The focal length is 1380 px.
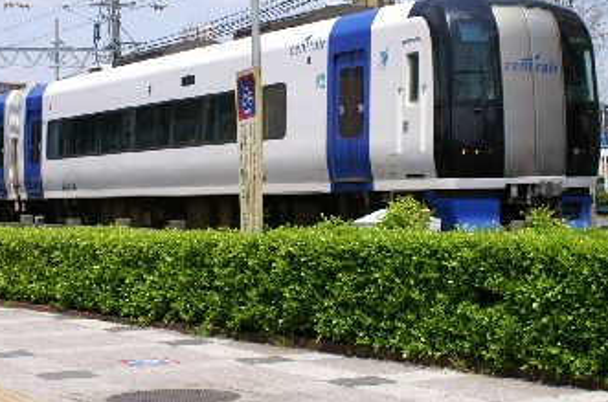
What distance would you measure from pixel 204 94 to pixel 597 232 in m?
13.8

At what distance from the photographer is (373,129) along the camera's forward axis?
1880 centimetres

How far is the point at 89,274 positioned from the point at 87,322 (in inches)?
25.6

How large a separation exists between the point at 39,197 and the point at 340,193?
1370cm

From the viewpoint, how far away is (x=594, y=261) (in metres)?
9.41

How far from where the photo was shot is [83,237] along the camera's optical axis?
51.1 feet

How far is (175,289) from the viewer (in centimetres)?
1393

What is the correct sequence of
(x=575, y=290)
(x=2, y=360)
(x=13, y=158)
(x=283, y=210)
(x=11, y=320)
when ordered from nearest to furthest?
(x=575, y=290) → (x=2, y=360) → (x=11, y=320) → (x=283, y=210) → (x=13, y=158)

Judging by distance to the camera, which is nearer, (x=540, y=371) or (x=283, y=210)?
(x=540, y=371)

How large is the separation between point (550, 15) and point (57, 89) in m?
14.5

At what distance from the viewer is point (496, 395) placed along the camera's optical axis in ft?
31.1

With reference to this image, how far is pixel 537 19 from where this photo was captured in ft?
61.2

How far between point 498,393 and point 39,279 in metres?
8.36

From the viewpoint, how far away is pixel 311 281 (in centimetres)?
1198

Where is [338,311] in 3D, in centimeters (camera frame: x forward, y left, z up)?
(1172, -29, -93)

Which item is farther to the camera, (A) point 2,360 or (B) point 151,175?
(B) point 151,175

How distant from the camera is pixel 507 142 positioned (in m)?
18.2

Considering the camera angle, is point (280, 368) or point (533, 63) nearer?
point (280, 368)

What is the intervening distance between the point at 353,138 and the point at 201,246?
20.2 ft

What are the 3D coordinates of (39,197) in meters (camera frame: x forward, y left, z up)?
(31.83, 6.11, 0.08)

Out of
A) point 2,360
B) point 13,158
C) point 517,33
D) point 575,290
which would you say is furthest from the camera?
point 13,158

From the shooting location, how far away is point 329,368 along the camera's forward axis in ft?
36.3

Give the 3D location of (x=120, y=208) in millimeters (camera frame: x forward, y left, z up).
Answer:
(28283, 3763, -151)
